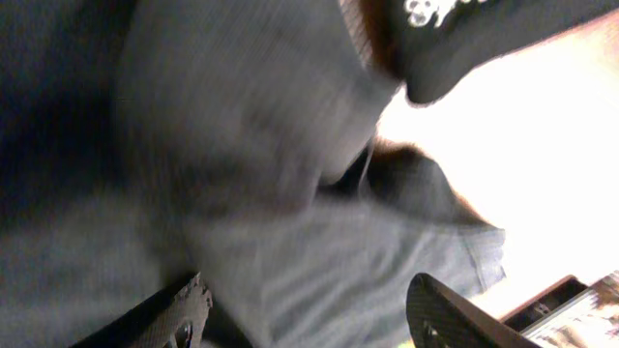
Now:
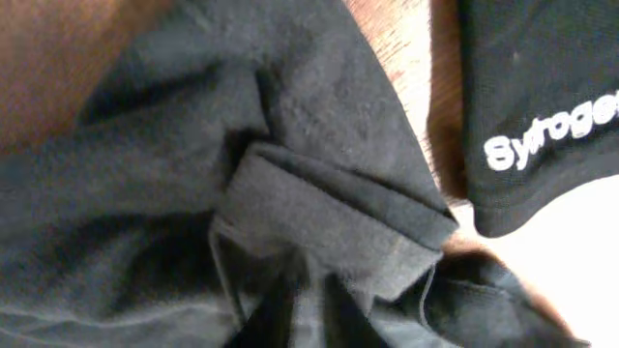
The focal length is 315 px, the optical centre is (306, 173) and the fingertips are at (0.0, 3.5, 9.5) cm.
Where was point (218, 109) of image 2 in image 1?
out of view
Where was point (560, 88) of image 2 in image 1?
out of view
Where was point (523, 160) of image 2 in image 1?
[439, 18]
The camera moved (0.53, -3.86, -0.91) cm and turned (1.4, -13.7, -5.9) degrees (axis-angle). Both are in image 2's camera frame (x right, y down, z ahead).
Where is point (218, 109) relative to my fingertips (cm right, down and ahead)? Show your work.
Match in image 1: out of view, so can't triangulate
Estimated depth: about 7.5 cm
Right of the camera = (x - centre x) * depth / focal length = (218 - 306) * 7.5 / 315 = -2.1 cm
Down from the camera = (y - centre y) * depth / focal length = (109 - 173) * 7.5 / 315 = -1.5 cm
Offset = (right, down, depth) - fingertips = (-2.1, -1.5, 7.5) - (0.0, 3.5, 9.5) = (-2.1, -5.0, -2.0) cm
Is that point where the fingertips would close? no
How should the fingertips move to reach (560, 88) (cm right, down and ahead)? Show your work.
Match in image 1: out of view, so can't triangulate
Estimated depth: about 9.0 cm
Right of the camera = (x - centre x) * depth / focal length = (560 - 306) * 9.0 / 315 = 7.3 cm
Down from the camera = (y - centre y) * depth / focal length = (88 - 173) * 9.0 / 315 = -2.4 cm
Offset = (right, down, depth) - fingertips = (7.3, -2.4, 9.0) - (0.0, 3.5, 9.5) = (7.3, -5.9, -0.5) cm
Is that point where the fingertips would close? no
